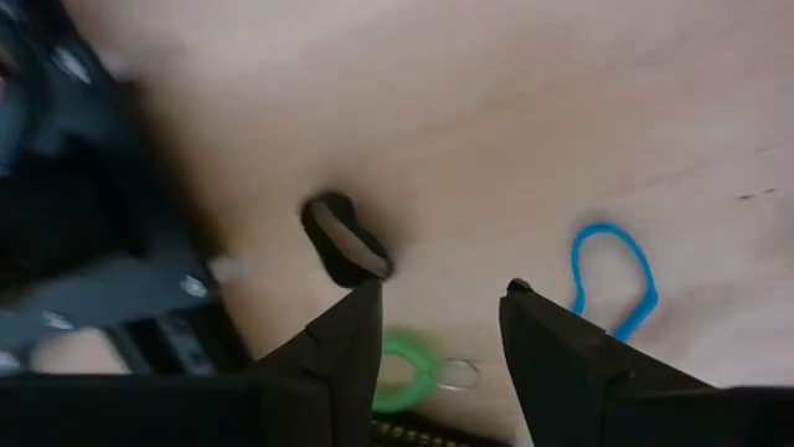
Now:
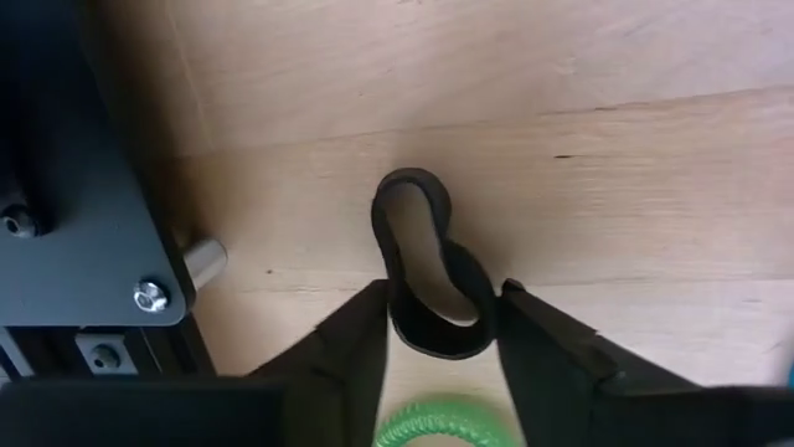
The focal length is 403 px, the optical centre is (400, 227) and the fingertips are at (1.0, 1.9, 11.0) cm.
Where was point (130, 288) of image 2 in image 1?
[180, 283]
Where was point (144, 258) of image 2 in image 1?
[185, 265]
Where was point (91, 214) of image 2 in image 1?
[157, 245]
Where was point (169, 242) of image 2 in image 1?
[199, 254]
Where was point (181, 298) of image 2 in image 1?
[211, 286]
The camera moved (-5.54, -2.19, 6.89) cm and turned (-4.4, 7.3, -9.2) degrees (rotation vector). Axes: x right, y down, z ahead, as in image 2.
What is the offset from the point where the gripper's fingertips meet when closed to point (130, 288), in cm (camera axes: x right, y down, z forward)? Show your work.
Match in image 1: (180, 283)
Lens distortion: small
With the camera's turn undone = (180, 283) rotated by (4.4, -7.3, 9.2) degrees = (105, 212)
Shift in y = 212 - 288 = -76 px
Pixels from centre = 212 - 227 = -15 px
Depth = (focal length × move down - pixels from centre × move ahead) / shift = (403 × (-2.19) - (-15) × 6.89) / (-76) = (-882.57 - (-103.35)) / (-76) = -779.22 / (-76) = 10.3 cm
Right of the camera = (x - centre x) × depth / focal length = (130 - 400) × 10.3 / 403 = -6.9 cm
Down from the camera = (y - centre y) × depth / focal length = (288 - 227) × 10.3 / 403 = 1.6 cm
Offset = (right, down, depth) - fingertips = (-6.9, 1.6, 10.3) - (1.0, 1.9, 11.0) = (-7.9, -0.3, -0.7) cm
If I closed now, would that point be between the fingertips? no
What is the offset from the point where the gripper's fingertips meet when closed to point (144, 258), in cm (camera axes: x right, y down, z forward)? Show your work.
Match in image 1: (185, 265)
Lens distortion: small
With the camera's turn undone = (185, 265) rotated by (4.4, -7.3, 9.2) degrees = (113, 194)
Shift in y = 194 - 258 = -64 px
Pixels from centre = 194 - 227 = -33 px
Depth = (focal length × move down - pixels from centre × move ahead) / shift = (403 × (-2.19) - (-33) × 6.89) / (-64) = (-882.57 - (-227.37)) / (-64) = -655.2 / (-64) = 10.2 cm
Right of the camera = (x - centre x) × depth / focal length = (144 - 400) × 10.2 / 403 = -6.5 cm
Down from the camera = (y - centre y) × depth / focal length = (258 - 227) × 10.2 / 403 = 0.8 cm
Offset = (right, down, depth) - fingertips = (-6.5, 0.8, 10.2) - (1.0, 1.9, 11.0) = (-7.5, -1.1, -0.8) cm
If I closed now, would that point be between the fingertips? no
